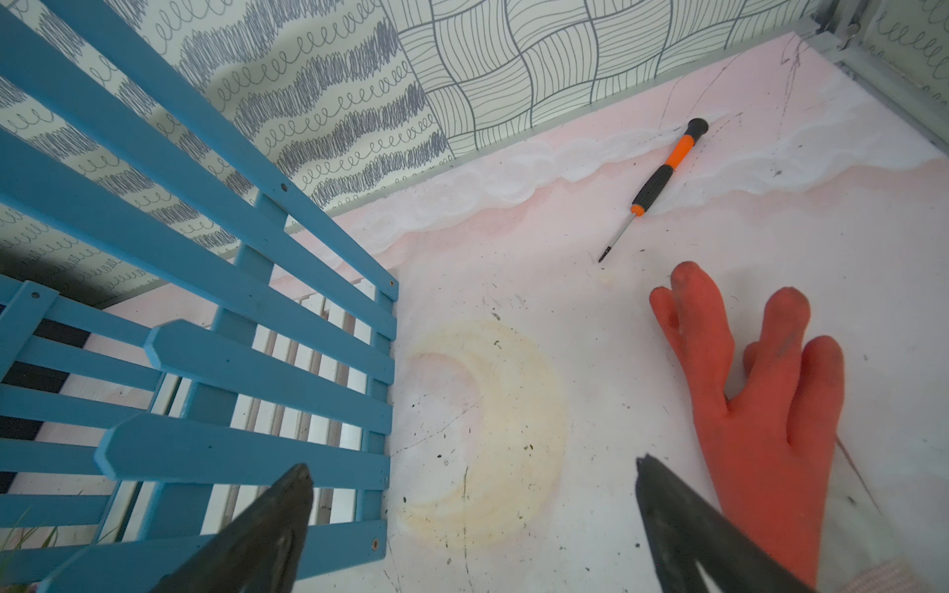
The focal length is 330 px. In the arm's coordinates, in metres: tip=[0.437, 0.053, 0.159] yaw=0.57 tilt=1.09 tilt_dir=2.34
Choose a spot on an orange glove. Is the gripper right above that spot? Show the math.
Orange glove: at (769, 433)
Spot straight below the gripper: (551, 508)
Offset right in the picture ~ 0.113 m
Offset up in the picture ~ 0.026 m
Picture right, in the arm's axes = (cos(yaw), sin(yaw)) = (cos(0.57), sin(0.57)) = (0.842, 0.540)
Picture up, in the arm's axes = (-sin(yaw), cos(yaw)) = (-0.540, 0.842)
Move = offset right * picture right + offset up * picture up = 0.113 * (0.842, 0.540) + 0.026 * (-0.540, 0.842) = (0.081, 0.083) m
New position = tip + move = (0.437, 0.053) + (0.081, 0.083) = (0.518, 0.136) m
Distance to move = sqrt(0.081**2 + 0.083**2) = 0.116 m
Lined up (within 0.02 m)? 0.116 >= 0.02, so no
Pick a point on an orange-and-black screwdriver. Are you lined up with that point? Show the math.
Orange-and-black screwdriver: at (697, 128)
Spot straight below the gripper: (551, 508)
Offset right in the picture ~ 0.156 m
Offset up in the picture ~ 0.247 m
Picture right, in the arm's axes = (cos(yaw), sin(yaw)) = (cos(0.57), sin(0.57)) = (0.842, 0.540)
Picture up, in the arm's axes = (-sin(yaw), cos(yaw)) = (-0.540, 0.842)
Move = offset right * picture right + offset up * picture up = 0.156 * (0.842, 0.540) + 0.247 * (-0.540, 0.842) = (-0.002, 0.292) m
New position = tip + move = (0.437, 0.053) + (-0.002, 0.292) = (0.435, 0.345) m
Distance to move = sqrt((-0.002)**2 + 0.292**2) = 0.292 m
Lined up (within 0.02 m)? 0.292 >= 0.02, so no
